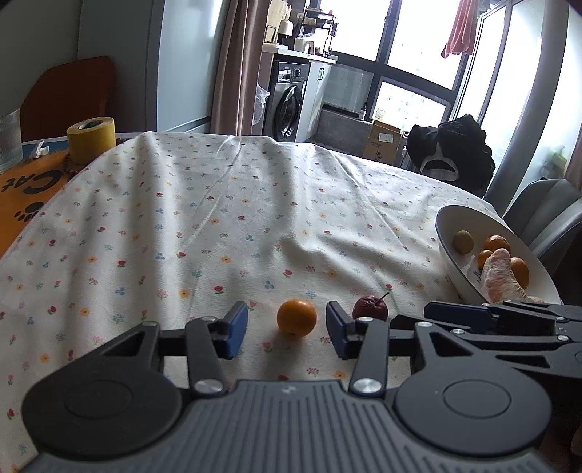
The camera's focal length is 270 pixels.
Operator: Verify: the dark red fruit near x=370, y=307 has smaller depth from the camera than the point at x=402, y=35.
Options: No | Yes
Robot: Yes
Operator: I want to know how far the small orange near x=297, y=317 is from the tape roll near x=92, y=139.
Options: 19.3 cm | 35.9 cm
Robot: 35.9 cm
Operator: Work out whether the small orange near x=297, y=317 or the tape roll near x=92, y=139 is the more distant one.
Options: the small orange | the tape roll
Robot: the tape roll
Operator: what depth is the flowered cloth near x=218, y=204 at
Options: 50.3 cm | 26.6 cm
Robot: 26.6 cm
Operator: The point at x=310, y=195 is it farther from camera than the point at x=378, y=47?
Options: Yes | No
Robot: No
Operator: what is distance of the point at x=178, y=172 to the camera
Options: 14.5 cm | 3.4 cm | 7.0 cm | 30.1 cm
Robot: 30.1 cm
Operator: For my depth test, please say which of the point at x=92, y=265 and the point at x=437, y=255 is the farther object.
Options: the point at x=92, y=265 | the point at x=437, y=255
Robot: the point at x=437, y=255
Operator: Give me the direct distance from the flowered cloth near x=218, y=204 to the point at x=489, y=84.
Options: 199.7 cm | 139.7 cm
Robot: 199.7 cm
